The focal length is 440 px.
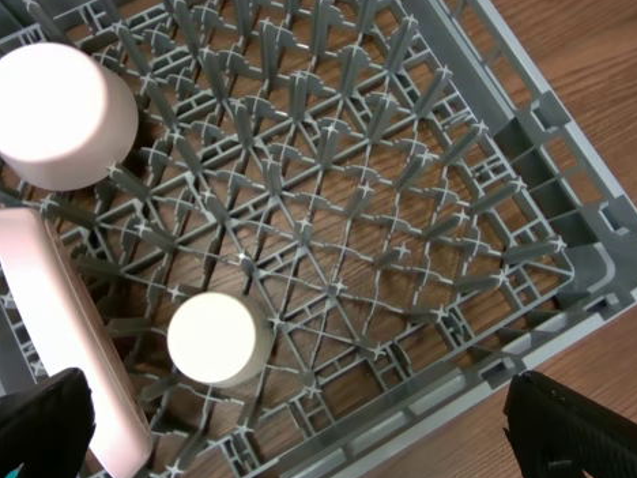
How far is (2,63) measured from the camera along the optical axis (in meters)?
0.322

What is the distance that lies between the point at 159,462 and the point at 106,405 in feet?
0.620

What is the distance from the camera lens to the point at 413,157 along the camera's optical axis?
413 millimetres

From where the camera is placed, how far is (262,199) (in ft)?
1.323

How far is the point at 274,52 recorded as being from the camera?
0.391 meters

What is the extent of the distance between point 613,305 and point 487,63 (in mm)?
215

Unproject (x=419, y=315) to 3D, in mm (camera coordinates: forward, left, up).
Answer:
(388, -88, -66)

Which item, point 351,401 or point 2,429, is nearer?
point 2,429

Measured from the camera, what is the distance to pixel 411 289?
401 millimetres

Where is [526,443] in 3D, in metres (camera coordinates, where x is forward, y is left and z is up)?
(0.091, -0.042, -0.041)

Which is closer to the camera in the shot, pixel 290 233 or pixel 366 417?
pixel 366 417

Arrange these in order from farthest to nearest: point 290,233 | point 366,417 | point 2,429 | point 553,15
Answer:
point 553,15, point 290,233, point 366,417, point 2,429

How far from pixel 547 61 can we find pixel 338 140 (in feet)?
0.781

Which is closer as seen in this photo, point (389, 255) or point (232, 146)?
point (389, 255)

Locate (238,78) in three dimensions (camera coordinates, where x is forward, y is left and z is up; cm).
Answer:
(43.5, 8.0, 16.0)

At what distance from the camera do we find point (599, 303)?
0.343m

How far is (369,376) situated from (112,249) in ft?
0.832

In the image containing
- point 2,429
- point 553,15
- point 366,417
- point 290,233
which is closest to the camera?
point 2,429

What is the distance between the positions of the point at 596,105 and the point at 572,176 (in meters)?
0.151

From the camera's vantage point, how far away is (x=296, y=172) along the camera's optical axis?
413 mm

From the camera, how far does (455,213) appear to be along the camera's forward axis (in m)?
0.376

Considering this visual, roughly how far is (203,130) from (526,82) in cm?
27.5

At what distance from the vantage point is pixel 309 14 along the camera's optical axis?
439mm
